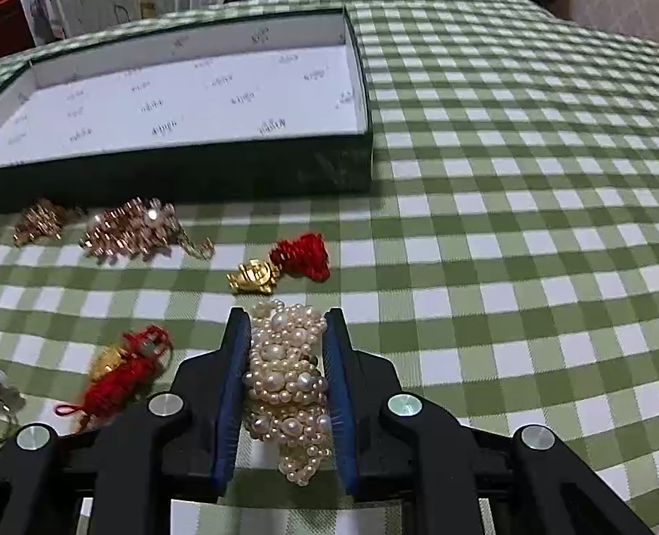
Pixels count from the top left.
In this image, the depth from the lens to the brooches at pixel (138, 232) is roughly 193 mm.
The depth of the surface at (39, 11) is 1632 mm.
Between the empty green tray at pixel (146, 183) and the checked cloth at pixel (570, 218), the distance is 219 mm.
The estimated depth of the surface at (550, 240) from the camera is 188 mm.
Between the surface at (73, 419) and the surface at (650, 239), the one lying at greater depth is the surface at (650, 239).
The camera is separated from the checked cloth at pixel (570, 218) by 196 mm.
